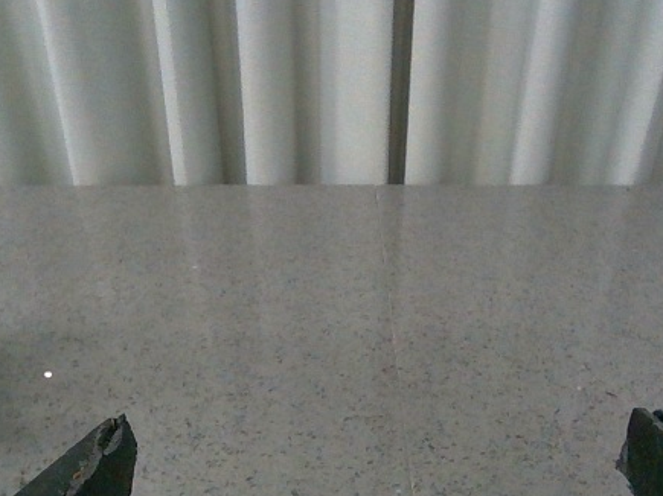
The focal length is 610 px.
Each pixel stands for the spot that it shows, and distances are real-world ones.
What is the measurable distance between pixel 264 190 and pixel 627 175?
1.350 ft

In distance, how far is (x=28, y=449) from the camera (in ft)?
1.02

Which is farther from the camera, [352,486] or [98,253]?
[98,253]

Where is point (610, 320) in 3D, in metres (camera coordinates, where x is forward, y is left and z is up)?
(0.440, -0.201, -0.053)

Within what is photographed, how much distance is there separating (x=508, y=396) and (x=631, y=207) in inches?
14.20

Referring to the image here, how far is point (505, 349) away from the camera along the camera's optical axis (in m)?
0.40

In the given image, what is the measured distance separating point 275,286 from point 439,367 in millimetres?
152

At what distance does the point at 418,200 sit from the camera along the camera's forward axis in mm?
642

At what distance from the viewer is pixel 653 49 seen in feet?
2.13

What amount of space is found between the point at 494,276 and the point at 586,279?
7.3 centimetres

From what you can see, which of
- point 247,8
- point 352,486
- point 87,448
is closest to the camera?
point 87,448

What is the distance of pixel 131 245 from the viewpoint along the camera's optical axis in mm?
540

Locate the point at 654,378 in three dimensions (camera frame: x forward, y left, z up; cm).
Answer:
(38.0, -20.3, -8.2)

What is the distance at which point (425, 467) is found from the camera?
0.31 meters

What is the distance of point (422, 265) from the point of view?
512 millimetres

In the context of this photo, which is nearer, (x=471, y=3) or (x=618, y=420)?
(x=618, y=420)

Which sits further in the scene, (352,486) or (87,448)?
(352,486)

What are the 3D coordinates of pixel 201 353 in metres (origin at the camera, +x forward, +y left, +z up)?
(0.393, 0.085, -0.070)

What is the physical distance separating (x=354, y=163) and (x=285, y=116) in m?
0.09

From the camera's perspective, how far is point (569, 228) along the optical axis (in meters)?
0.58

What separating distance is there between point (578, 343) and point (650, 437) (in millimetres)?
343

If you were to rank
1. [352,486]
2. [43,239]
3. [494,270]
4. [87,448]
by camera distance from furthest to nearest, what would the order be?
[43,239] > [494,270] > [352,486] > [87,448]

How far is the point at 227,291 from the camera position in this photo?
1.534ft
